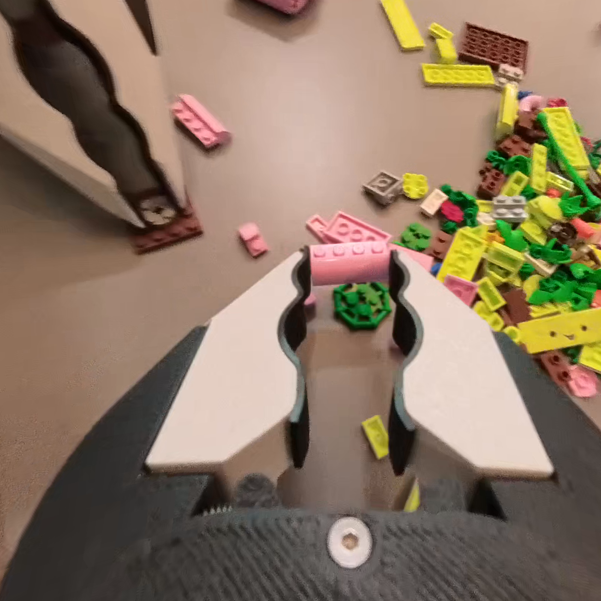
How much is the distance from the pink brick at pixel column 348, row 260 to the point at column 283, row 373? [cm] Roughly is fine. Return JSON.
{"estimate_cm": 7}
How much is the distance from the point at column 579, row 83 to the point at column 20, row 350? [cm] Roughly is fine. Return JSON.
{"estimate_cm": 36}
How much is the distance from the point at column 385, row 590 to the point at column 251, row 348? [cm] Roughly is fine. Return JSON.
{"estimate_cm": 5}
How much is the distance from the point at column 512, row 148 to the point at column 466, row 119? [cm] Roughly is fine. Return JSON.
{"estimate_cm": 4}
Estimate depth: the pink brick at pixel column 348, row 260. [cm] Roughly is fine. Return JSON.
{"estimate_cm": 15}
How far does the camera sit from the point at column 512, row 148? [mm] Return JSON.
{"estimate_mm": 199}
